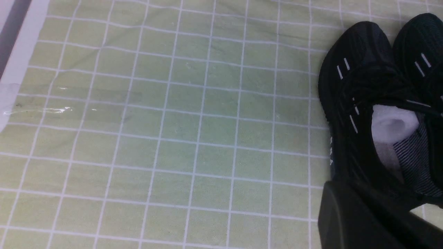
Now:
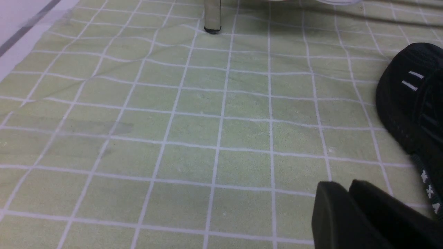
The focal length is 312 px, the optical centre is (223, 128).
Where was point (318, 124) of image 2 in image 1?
[273, 93]
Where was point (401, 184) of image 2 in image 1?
[317, 142]
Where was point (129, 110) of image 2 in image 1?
[137, 79]
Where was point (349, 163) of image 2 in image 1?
[287, 126]
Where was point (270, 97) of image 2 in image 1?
[242, 66]
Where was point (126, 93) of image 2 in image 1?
[132, 63]
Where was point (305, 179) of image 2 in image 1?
[256, 138]
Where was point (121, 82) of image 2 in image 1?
[127, 51]
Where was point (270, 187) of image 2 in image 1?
[234, 145]
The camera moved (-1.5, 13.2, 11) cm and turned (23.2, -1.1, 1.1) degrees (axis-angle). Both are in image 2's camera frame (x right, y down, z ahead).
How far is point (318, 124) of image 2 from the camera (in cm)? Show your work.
Same point in image 1: (273, 93)
Lens distortion: small
Corrected for the turn = (273, 93) rotated by (-23.2, 1.1, -1.1) degrees = (282, 221)
Disparity in y = 221 - 124 = 97 px
Pixels from centre = 221 - 128 = 93 px
Depth = (focal length * move down - pixels from centre * move ahead) / disparity = (312 * 13.2 - 93 * 11) / 97 = (4118.4 - 1023) / 97 = 3095.4 / 97 = 31.9 cm
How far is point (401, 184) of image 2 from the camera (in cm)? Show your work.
Same point in image 1: (317, 142)
Lens distortion: small
Corrected for the turn = (317, 142) rotated by (-23.2, 1.1, -1.1) degrees = (336, 277)
Disparity in y = 277 - 184 = 93 px
Pixels from centre = 277 - 128 = 149 px
Depth = (focal length * move down - pixels from centre * move ahead) / disparity = (312 * 13.2 - 149 * 11) / 93 = (4118.4 - 1639) / 93 = 2479.4 / 93 = 26.7 cm
